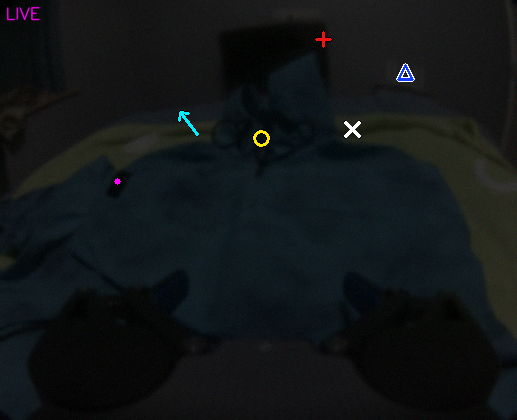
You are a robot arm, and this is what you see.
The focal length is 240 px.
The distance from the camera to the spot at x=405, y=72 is one hundred thirty-four centimetres.
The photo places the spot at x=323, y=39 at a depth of one hundred thirty-five centimetres.
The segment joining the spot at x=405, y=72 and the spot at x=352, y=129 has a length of one hundred fifty centimetres.
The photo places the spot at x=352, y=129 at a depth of fifty-one centimetres.
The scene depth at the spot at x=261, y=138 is forty-eight centimetres.
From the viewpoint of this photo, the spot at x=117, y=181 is thirty-eight centimetres away.
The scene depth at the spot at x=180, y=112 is ninety-three centimetres.
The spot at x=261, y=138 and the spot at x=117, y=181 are thirty centimetres apart.
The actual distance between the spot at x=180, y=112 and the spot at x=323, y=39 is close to one hundred twenty-two centimetres.
